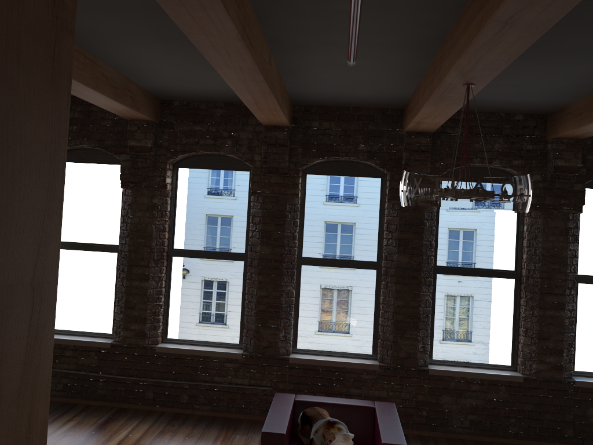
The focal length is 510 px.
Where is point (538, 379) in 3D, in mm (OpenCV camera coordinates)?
(2480, 1850, 5263)

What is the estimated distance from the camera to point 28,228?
94 cm

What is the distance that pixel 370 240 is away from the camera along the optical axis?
18.5 ft

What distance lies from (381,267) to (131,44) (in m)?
3.38

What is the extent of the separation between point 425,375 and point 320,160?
2.51 metres

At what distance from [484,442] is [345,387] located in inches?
59.0

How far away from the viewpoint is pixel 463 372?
5.32 metres

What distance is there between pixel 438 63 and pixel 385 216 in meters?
2.34

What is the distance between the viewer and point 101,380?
5.65 m

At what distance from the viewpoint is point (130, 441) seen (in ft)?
15.8

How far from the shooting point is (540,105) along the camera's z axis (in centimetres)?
491

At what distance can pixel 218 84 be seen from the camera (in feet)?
15.9

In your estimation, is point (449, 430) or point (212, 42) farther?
point (449, 430)

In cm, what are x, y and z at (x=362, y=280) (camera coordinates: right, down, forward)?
(73, 89, 561)

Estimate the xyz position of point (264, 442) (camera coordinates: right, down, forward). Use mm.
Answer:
(-238, 1808, 3800)

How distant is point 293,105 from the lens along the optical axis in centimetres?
552

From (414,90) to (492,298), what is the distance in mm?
2447

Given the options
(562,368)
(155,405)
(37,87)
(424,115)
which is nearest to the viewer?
(37,87)

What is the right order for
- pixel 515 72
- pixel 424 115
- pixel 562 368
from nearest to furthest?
pixel 515 72
pixel 424 115
pixel 562 368

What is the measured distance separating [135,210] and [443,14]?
400 centimetres

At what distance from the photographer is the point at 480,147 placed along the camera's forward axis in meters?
5.34

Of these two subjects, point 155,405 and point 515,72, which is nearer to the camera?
point 515,72

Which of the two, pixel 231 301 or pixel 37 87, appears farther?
pixel 231 301
